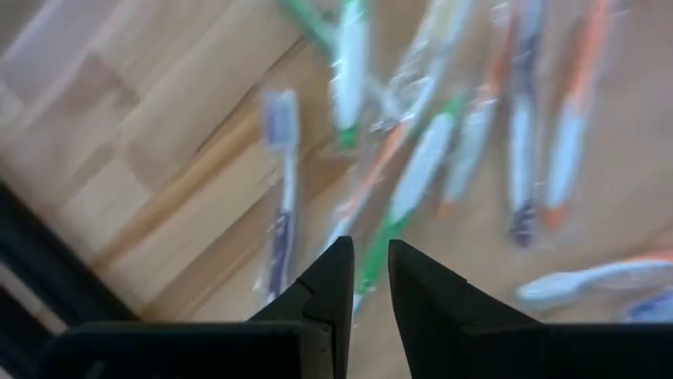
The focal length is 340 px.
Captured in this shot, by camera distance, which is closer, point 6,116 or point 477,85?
point 477,85

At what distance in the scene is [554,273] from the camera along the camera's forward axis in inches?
7.50

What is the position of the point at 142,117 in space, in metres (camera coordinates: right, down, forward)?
(-0.113, -0.043, 0.194)

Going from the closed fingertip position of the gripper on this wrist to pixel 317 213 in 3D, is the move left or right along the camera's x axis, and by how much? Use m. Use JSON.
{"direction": "left", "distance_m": 0.023}

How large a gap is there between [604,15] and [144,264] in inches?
11.26

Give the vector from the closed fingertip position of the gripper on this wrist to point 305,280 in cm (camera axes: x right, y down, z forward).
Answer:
(-1.8, 0.0, -3.4)

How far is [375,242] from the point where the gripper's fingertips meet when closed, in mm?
83

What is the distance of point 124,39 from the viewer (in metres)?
0.187

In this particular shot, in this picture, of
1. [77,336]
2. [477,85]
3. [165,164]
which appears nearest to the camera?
[77,336]

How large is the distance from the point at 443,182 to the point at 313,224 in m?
0.075

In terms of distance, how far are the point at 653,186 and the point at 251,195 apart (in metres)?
0.220

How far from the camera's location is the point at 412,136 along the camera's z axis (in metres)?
0.178

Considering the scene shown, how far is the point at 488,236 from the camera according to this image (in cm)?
18.9

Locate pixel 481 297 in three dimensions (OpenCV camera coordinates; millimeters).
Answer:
(28, 21, 68)

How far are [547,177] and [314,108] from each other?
0.419ft

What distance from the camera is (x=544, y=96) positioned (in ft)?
0.568

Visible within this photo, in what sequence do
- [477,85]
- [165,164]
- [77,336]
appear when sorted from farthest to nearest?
[165,164], [477,85], [77,336]

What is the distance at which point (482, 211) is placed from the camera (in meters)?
0.187

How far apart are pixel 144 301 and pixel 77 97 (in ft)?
0.420

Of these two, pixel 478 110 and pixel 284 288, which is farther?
pixel 284 288

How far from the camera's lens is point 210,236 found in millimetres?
202

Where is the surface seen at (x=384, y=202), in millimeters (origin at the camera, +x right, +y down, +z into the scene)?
(24, 5, 186)

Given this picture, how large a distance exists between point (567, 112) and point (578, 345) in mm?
174

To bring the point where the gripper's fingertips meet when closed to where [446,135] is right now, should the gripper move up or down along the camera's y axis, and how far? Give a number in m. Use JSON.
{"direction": "up", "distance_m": 0.049}

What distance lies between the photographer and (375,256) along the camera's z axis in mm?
193

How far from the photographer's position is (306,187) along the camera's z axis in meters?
0.190
